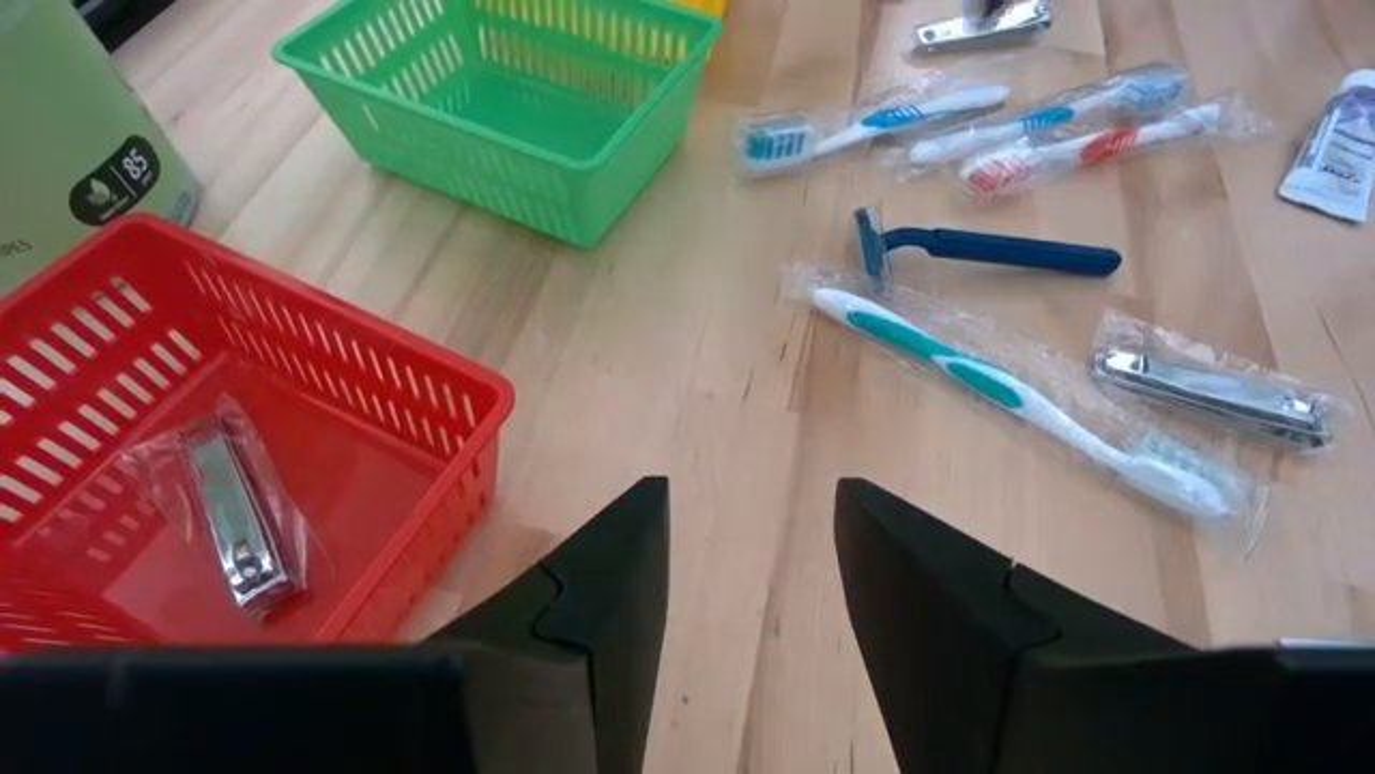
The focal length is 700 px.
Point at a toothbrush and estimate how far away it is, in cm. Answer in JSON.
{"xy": [1163, 474], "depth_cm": 23.6}
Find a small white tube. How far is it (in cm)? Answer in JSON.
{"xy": [1328, 179], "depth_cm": 33.2}
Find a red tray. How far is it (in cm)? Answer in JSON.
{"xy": [155, 323], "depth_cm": 23.5}
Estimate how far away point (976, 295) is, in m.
0.29
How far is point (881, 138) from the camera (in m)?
0.35
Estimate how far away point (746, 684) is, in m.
0.21
